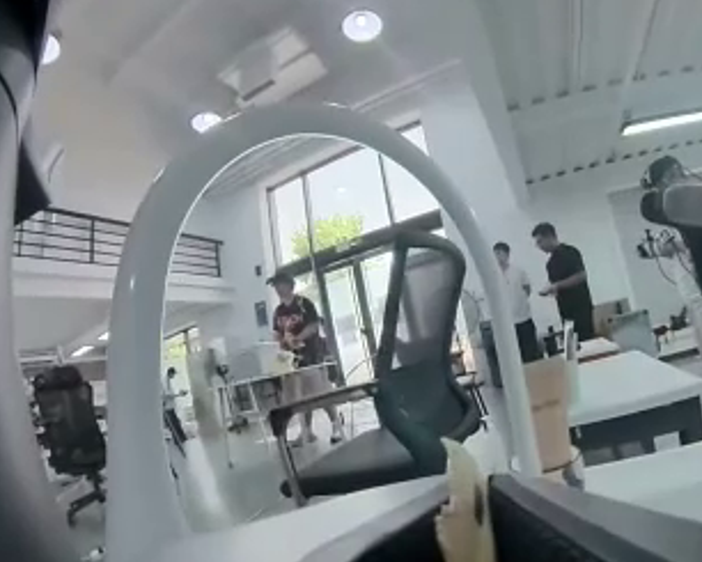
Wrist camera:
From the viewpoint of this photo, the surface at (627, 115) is 2475 mm away.
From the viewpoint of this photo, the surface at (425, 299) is 906 mm away.
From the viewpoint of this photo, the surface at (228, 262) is 6716 mm away.
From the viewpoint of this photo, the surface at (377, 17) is 3954 mm away.
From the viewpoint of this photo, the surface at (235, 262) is 6645 mm away.
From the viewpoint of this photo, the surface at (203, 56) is 5017 mm away.
